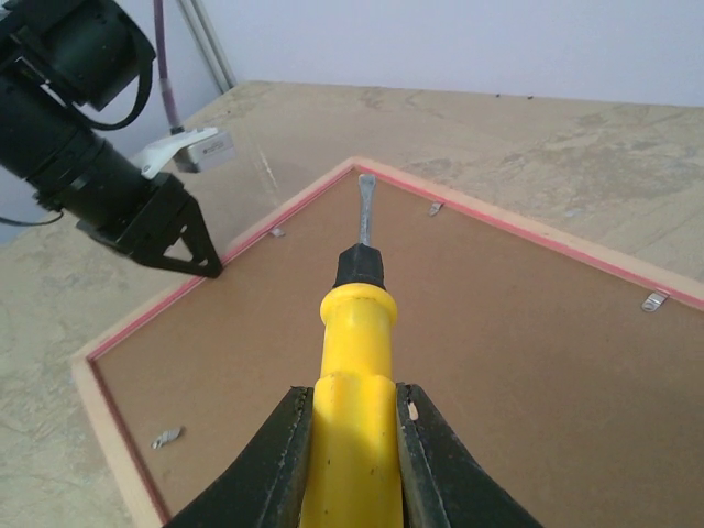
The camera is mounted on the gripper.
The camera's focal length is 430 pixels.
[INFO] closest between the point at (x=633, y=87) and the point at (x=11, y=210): The point at (x=633, y=87).
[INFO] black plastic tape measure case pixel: No black plastic tape measure case in view.
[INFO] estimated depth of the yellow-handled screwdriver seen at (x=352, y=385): 8.3 cm.
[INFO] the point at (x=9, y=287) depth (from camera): 48.5 cm.
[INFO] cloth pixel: Not visible.
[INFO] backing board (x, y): (x=462, y=364)
